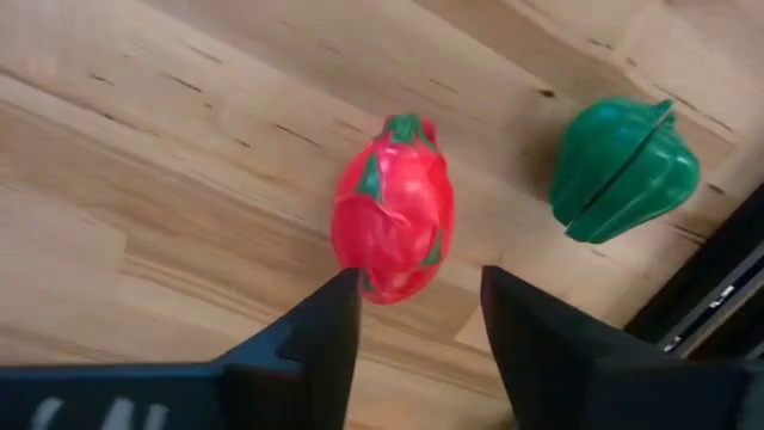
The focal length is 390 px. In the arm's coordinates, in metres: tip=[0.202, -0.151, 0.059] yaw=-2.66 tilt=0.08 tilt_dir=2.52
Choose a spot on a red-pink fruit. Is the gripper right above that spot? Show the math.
Red-pink fruit: at (394, 225)
Spot straight below the gripper: (420, 254)
Gap right in the image ≈ -0.008 m
Gap up in the image ≈ 0.010 m
Image right, in the arm's axes = (cos(yaw), sin(yaw)) = (cos(-2.66), sin(-2.66)) = (-0.886, -0.463)
Image up, in the arm's axes = (-sin(yaw), cos(yaw)) = (0.463, -0.886)
Move = gap right · image right + gap up · image up = -0.008 · (-0.886, -0.463) + 0.010 · (0.463, -0.886) = (0.012, -0.005) m
Goal = tip + move = (0.202, -0.151) + (0.012, -0.005) = (0.214, -0.156) m
Length of the move = √(0.012² + (-0.005)²) = 0.013 m
Lined up (within 0.02 m)? 0.013 < 0.02, so yes
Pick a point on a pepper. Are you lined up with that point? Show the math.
Pepper: at (622, 176)
Spot straight below the gripper: (420, 254)
Gap right in the image ≈ 0.074 m
Gap up in the image ≈ 0.019 m
Image right, in the arm's axes = (cos(yaw), sin(yaw)) = (cos(-2.66), sin(-2.66)) = (-0.886, -0.463)
Image up, in the arm's axes = (-sin(yaw), cos(yaw)) = (0.463, -0.886)
Move = gap right · image right + gap up · image up = 0.074 · (-0.886, -0.463) + 0.019 · (0.463, -0.886) = (-0.057, -0.051) m
Goal = tip + move = (0.202, -0.151) + (-0.057, -0.051) = (0.145, -0.202) m
Length of the move = √((-0.057)² + (-0.051)²) = 0.076 m
Lined up (within 0.02 m)? 0.076 ≥ 0.02, so no
